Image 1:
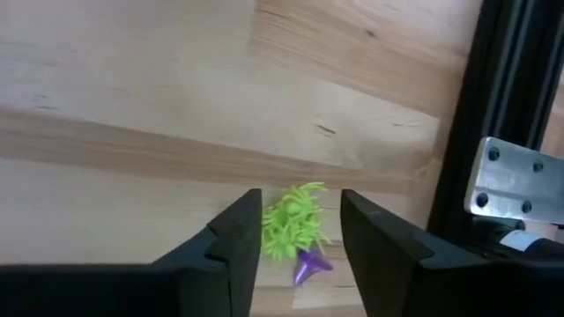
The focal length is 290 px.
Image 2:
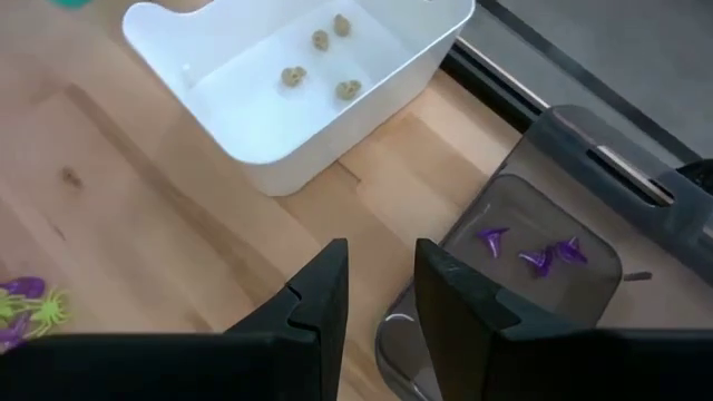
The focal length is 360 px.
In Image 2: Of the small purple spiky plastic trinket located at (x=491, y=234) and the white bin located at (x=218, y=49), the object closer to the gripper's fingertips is the small purple spiky plastic trinket.
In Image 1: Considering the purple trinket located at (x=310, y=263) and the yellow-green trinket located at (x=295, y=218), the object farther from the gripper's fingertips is the purple trinket.
